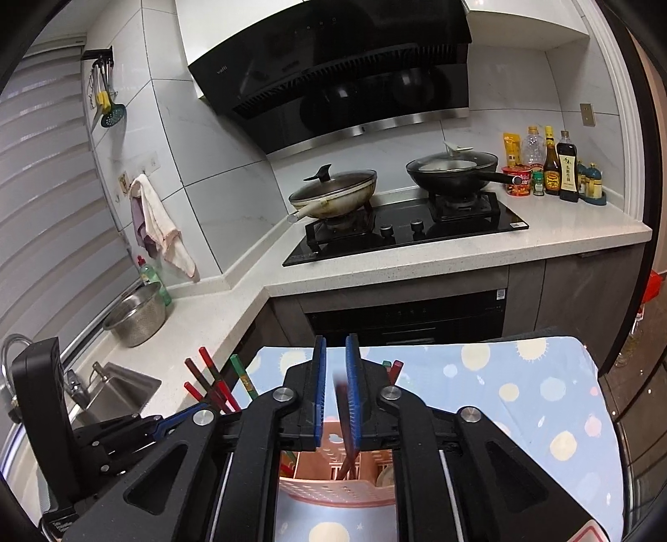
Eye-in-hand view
pixel (174,285) camera distance	84.2 cm
nearer item, the pink slotted utensil holder at (334,488) vs the blue dotted tablecloth at (521,396)	the pink slotted utensil holder
pixel (415,355) depth	41.3 cm
